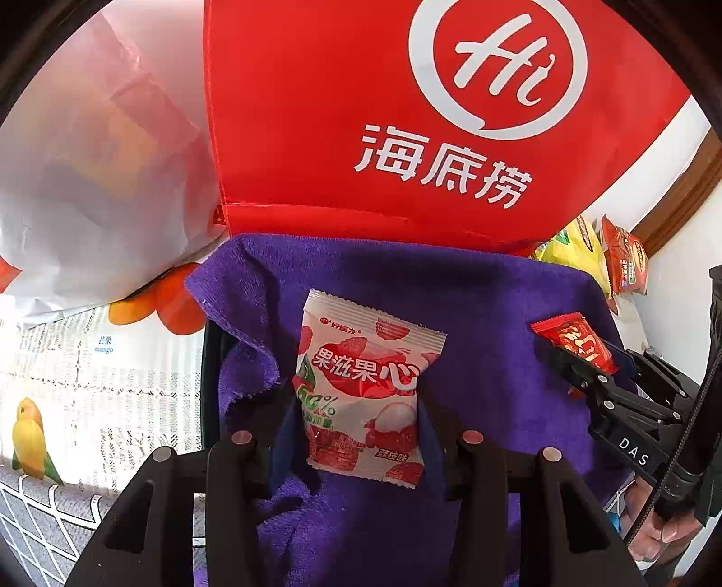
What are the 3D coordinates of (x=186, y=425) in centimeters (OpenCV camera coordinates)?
(-9.1, 6.0, 12.0)

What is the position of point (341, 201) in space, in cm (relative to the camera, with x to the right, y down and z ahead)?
(-0.7, -5.8, 13.4)

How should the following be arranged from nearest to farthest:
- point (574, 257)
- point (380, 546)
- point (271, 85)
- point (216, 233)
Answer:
point (271, 85) < point (380, 546) < point (216, 233) < point (574, 257)

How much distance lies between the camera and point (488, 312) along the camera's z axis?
18.8 centimetres

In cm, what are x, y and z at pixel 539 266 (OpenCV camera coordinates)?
(14.8, -3.8, 18.7)

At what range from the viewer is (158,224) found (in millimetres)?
119

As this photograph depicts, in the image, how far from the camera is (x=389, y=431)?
3.88 inches

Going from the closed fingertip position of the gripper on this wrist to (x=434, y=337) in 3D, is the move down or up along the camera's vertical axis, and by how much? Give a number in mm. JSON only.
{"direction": "up", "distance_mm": 24}

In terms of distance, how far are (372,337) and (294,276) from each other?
6.4 centimetres

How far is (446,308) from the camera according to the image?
0.591 ft

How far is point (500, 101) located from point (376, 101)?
0.176 feet

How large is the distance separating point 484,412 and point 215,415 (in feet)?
0.499

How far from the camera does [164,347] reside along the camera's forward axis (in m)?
0.133

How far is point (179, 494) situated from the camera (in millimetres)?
53

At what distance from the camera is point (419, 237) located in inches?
6.29

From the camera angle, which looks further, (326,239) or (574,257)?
(574,257)

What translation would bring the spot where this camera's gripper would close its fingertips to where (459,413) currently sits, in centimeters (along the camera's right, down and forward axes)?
(6.2, 2.5, 2.1)

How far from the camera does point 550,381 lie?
178mm

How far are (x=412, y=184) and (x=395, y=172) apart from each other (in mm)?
11

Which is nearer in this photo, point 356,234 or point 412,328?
point 412,328

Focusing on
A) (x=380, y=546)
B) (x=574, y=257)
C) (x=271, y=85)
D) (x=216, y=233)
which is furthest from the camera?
(x=574, y=257)

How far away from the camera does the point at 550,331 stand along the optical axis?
168 millimetres

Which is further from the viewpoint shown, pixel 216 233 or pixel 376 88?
pixel 216 233

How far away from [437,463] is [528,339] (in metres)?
0.163

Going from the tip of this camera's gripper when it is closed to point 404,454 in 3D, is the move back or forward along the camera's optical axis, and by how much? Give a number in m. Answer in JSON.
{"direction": "back", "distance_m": 0.030}

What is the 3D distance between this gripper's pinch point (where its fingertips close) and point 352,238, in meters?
0.082

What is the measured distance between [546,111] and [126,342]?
256 millimetres
